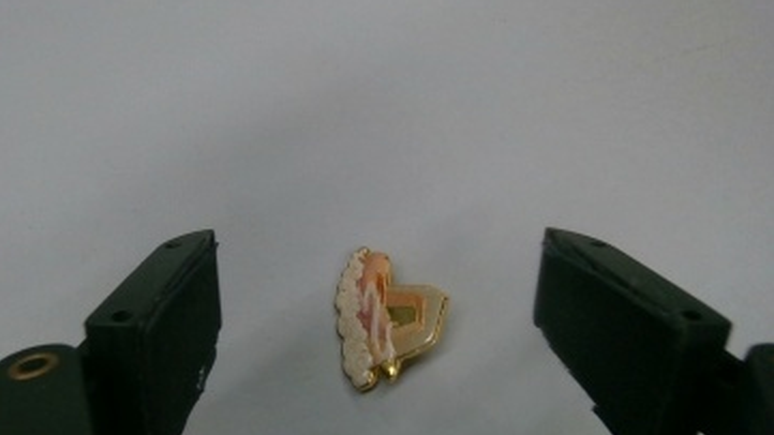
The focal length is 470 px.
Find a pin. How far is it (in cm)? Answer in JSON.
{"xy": [389, 313], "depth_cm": 12.5}
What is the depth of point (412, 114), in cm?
16.6
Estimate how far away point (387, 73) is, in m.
0.175
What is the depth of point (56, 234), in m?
0.153
